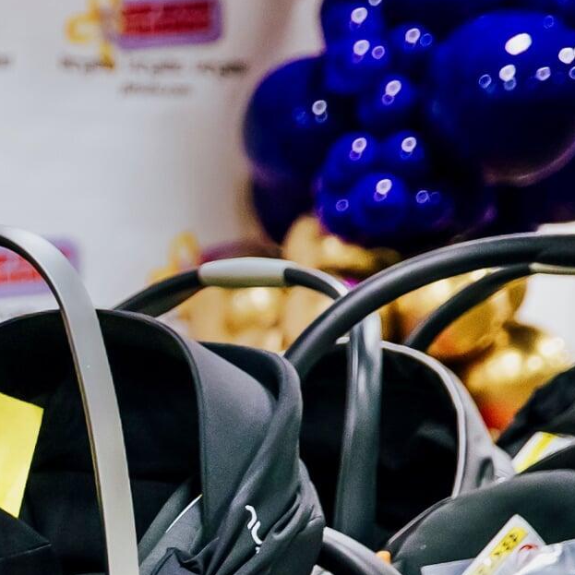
The gold balloon seen at [463, 326] lies at a distance from the blue balloon seen at [513, 94] of about 1 ft.
Along the camera's viewing axis, the gold balloon seen at [463, 326] is 11 ft out.
The blue balloon seen at [513, 94] appears at a camera distance of 11 ft.
